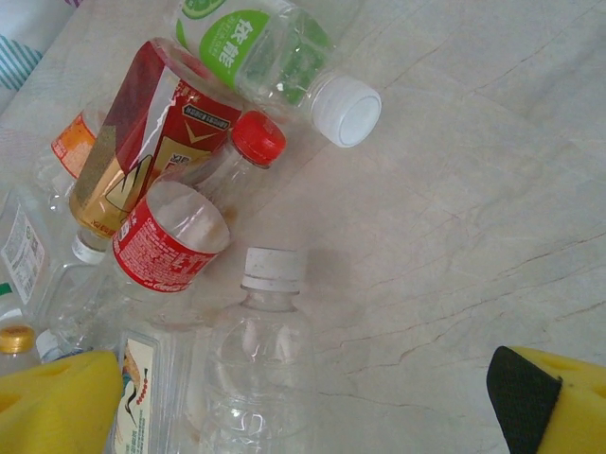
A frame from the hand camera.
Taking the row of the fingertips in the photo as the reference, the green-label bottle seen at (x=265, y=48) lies above it.
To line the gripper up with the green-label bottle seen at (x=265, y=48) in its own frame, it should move 0.8 inches left and 2.8 inches up.
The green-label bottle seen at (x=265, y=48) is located 6.4 inches from the end effector's fingertips.
